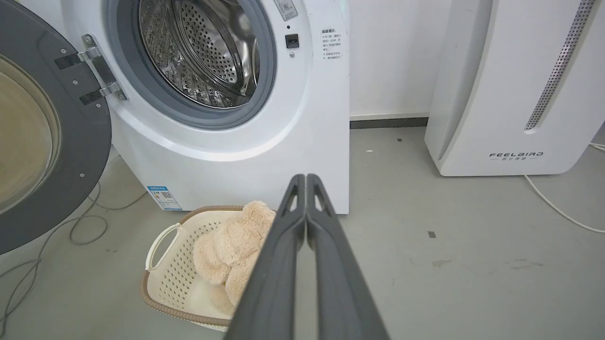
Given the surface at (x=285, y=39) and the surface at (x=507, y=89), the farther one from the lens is the surface at (x=507, y=89).
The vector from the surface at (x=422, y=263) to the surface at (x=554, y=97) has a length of 0.50 m.
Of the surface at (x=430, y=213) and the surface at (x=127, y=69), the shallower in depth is the surface at (x=127, y=69).
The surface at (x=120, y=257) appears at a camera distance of 0.68 m.
